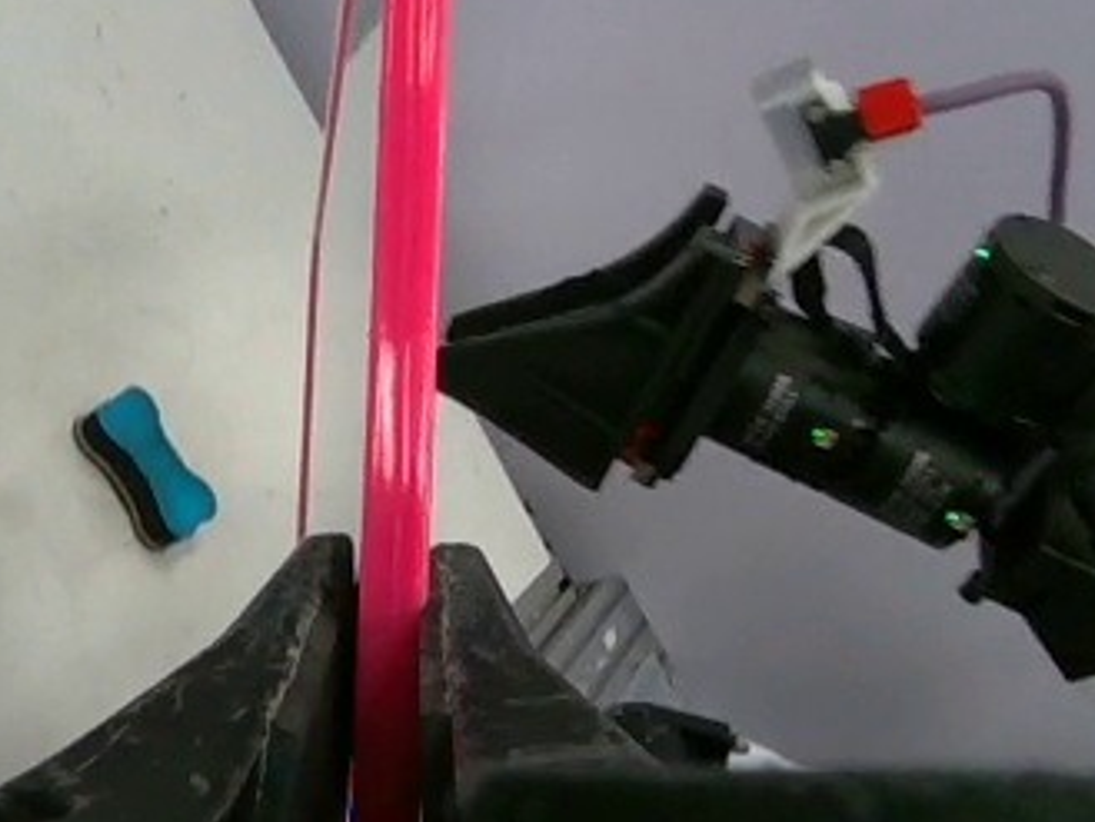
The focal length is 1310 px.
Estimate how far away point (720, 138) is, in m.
0.81
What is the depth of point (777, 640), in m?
0.91
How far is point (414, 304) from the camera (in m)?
0.12
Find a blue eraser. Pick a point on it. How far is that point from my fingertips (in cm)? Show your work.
Where the fingertips would meet: at (394, 569), depth: about 14.9 cm
Blue eraser: at (121, 434), depth: about 58.5 cm
Ahead = object depth - fingertip depth = 58.5 - 14.9 = 43.6 cm
Right of the fingertips: about -13.8 cm
Down from the fingertips: about -1.1 cm
Straight-line distance = sqrt(ahead^2 + right^2 + down^2) = sqrt(43.6^2 + (-13.8)^2 + (-1.1)^2) = 45.7 cm
